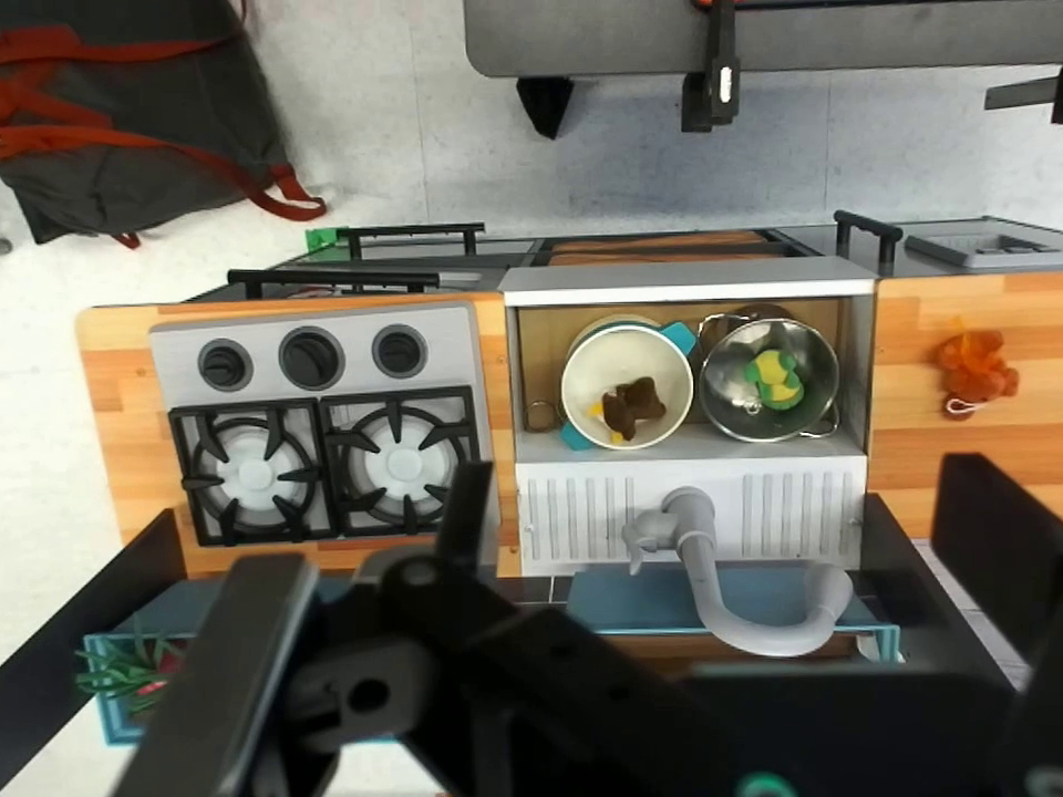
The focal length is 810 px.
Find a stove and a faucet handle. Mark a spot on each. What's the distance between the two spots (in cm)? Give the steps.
Stove: at (327, 402), depth ~ 73.9 cm
Faucet handle: at (647, 535), depth ~ 76.7 cm
Offset across the image ~ 31.9 cm
Depth offset = 76.7 - 73.9 = 2.8 cm
Total distance = sqrt(offset across the image**2 + depth offset**2) = sqrt(31.9**2 + 2.8**2) = 32.0 cm
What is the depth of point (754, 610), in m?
0.697
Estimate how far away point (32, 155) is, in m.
1.045
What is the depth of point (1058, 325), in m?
0.713
